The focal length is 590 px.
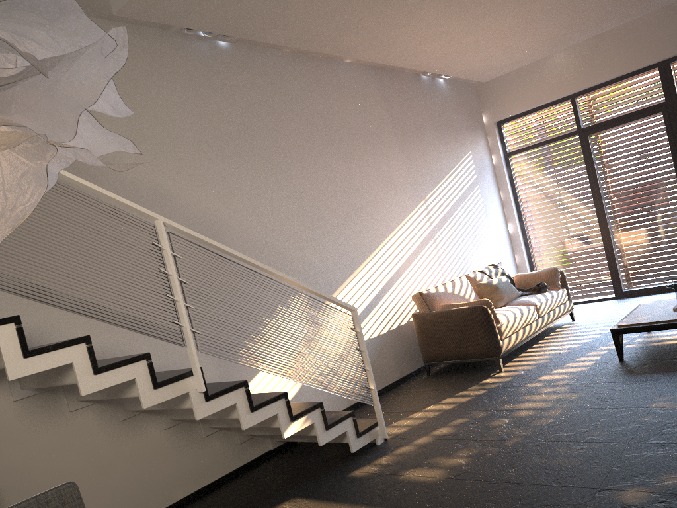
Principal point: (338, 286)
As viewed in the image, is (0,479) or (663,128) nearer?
(0,479)

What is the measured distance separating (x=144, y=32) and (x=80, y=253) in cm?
243

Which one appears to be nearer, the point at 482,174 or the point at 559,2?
the point at 559,2

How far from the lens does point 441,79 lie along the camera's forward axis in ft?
26.3

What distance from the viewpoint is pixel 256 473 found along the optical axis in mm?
4465

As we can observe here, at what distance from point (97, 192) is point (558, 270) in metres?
5.79

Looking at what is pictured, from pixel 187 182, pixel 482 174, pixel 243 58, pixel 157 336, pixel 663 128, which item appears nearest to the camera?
pixel 157 336

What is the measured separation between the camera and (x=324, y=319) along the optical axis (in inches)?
163

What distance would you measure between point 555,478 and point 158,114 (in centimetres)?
373

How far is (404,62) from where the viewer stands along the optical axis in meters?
6.56

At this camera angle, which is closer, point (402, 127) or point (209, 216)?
point (209, 216)

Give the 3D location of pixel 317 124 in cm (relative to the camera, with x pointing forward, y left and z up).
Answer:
(590, 21, 163)

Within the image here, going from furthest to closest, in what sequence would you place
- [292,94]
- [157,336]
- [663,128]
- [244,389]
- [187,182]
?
[663,128], [292,94], [187,182], [244,389], [157,336]

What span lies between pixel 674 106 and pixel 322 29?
193 inches

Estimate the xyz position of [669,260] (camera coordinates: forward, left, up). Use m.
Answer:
(7.75, -4.38, 0.33)

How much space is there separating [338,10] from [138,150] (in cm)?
427

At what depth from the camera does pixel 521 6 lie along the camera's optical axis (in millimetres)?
5725

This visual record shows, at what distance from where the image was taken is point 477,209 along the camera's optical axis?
26.9ft

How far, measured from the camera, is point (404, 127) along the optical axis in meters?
7.13

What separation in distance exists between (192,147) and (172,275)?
1.80 metres

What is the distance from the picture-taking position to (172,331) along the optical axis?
126 inches

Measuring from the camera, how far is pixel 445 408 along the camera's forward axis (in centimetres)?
497

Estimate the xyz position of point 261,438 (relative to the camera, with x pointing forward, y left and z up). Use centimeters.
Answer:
(475, 62, -123)
